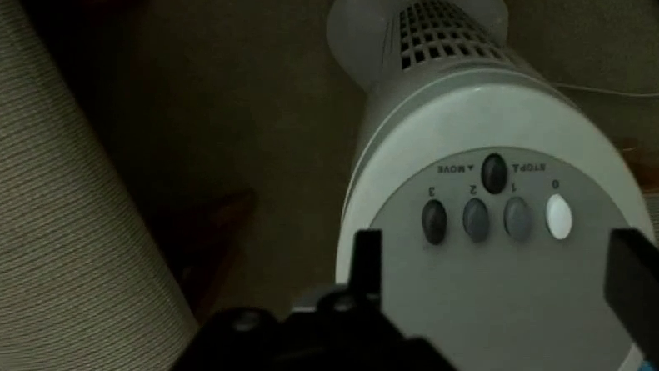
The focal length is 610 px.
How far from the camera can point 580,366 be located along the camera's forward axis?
26.3 centimetres

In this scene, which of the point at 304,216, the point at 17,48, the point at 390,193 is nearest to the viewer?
the point at 390,193

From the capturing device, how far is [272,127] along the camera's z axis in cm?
100.9

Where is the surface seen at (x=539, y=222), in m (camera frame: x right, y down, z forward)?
(0.090, 0.016, 0.256)

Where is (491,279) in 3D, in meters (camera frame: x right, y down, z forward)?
(0.071, 0.041, 0.262)

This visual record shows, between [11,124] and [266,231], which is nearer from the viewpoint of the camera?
[11,124]

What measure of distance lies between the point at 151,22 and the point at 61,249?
49.5cm

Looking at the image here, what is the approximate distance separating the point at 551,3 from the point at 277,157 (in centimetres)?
49.3

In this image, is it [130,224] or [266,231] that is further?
[266,231]

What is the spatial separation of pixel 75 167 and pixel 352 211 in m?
0.392

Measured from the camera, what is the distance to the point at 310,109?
3.249ft

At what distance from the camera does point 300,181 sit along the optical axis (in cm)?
104.0

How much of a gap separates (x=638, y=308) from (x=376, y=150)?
0.470 ft

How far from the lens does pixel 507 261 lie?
26.0cm

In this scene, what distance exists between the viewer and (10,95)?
1.780 ft

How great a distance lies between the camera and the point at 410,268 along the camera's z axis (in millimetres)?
266

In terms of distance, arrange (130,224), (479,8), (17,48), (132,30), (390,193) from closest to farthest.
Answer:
(390,193)
(17,48)
(130,224)
(479,8)
(132,30)

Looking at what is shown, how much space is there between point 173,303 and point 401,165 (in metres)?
0.450

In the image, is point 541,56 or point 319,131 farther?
point 319,131

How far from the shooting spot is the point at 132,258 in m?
0.613

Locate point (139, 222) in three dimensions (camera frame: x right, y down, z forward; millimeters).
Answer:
(-189, 37, 634)

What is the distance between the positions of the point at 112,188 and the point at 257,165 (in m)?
0.439

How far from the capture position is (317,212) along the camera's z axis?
105.8 centimetres
